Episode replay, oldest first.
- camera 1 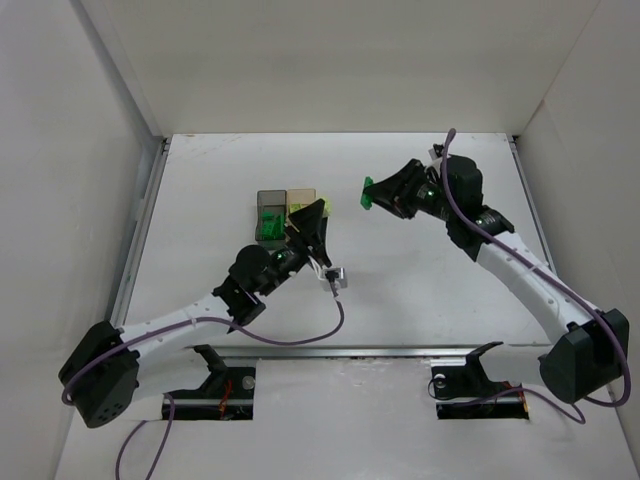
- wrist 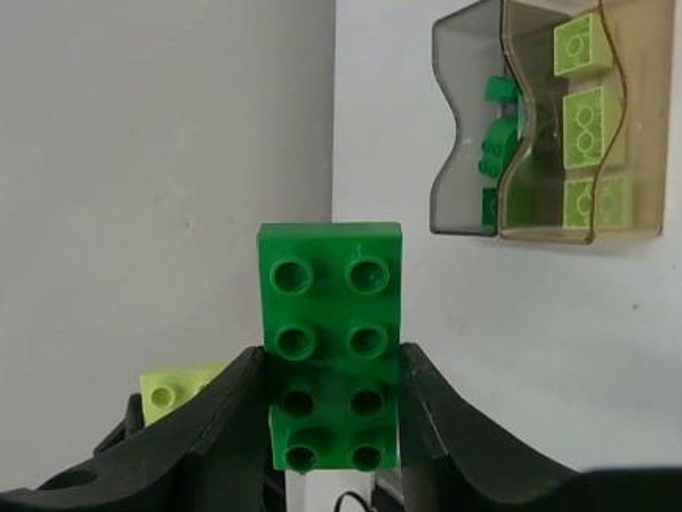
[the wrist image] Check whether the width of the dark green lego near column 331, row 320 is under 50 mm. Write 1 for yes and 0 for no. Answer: 1
